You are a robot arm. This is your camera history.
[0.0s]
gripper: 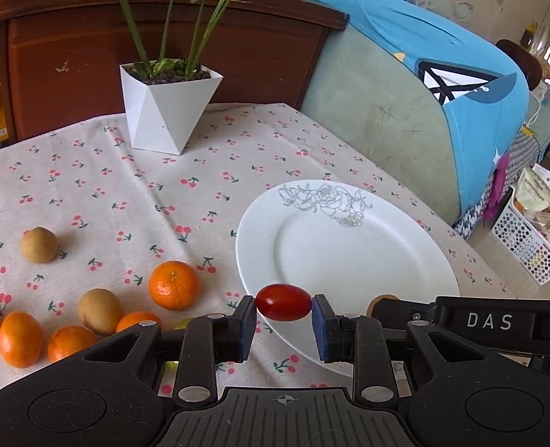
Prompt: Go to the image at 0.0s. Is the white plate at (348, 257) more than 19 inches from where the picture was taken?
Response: No.

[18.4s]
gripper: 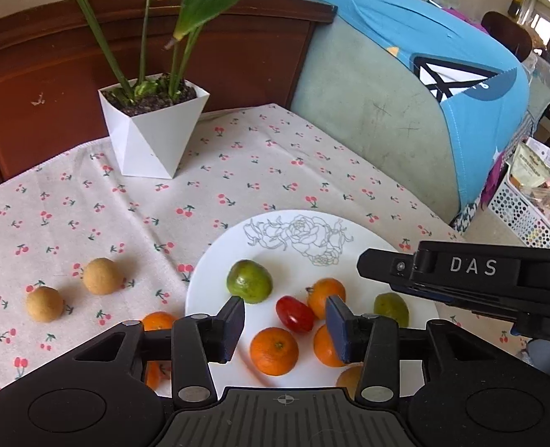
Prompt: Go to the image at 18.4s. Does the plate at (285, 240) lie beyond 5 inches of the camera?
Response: Yes.

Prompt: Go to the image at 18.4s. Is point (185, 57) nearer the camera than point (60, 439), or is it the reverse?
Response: point (60, 439)

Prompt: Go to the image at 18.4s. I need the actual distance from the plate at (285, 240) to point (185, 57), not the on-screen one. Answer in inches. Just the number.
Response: 7

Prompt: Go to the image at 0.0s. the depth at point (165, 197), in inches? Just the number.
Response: 10

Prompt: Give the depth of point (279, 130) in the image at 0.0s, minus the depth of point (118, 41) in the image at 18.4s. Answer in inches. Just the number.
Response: 7

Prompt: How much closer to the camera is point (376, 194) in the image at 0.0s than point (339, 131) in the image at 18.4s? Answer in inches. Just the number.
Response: 5

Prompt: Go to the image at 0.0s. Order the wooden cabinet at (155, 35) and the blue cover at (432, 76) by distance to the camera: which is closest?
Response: wooden cabinet

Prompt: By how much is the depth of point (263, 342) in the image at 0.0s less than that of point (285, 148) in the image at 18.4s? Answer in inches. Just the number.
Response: 7

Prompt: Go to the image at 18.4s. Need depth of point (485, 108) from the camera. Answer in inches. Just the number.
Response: 11

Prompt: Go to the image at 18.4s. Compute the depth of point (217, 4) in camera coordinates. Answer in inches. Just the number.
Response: 4

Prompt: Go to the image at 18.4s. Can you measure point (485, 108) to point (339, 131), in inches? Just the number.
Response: 9

